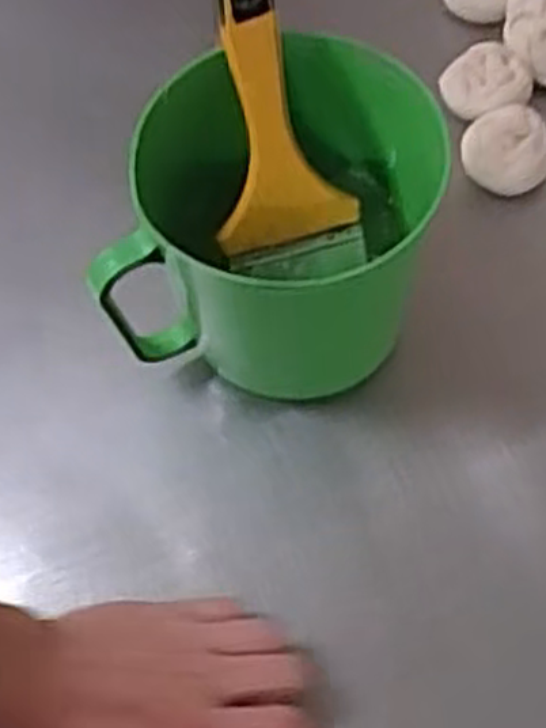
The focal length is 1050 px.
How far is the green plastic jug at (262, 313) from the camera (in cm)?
53.4
